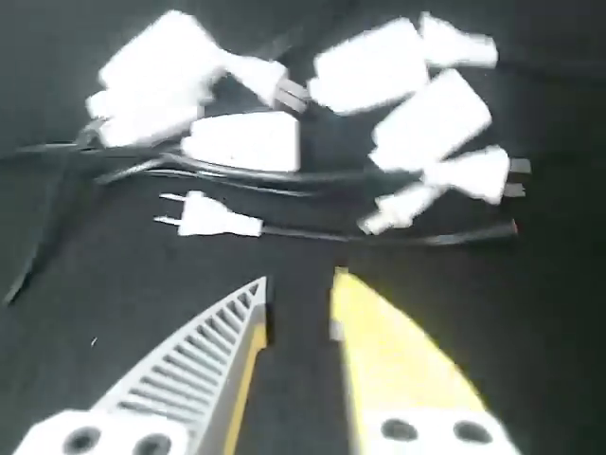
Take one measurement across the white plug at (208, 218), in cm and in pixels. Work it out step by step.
Real size ≈ 2.4 cm
Opposite edges: (208, 234), (209, 198)
Size in pixels = sqrt((209 - 208)^2 + (234 - 198)^2) = 36 px
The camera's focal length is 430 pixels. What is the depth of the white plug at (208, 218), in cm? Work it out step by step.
Depth = focal length * real size / size in pixels = 430 * 2.4 / 36 = 28.7 cm
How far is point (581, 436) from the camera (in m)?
0.220
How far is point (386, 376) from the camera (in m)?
0.091
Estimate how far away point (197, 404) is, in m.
0.084
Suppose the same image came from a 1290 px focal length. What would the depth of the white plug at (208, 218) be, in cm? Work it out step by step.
Depth = focal length * real size / size in pixels = 1290 * 2.4 / 36 = 86.0 cm
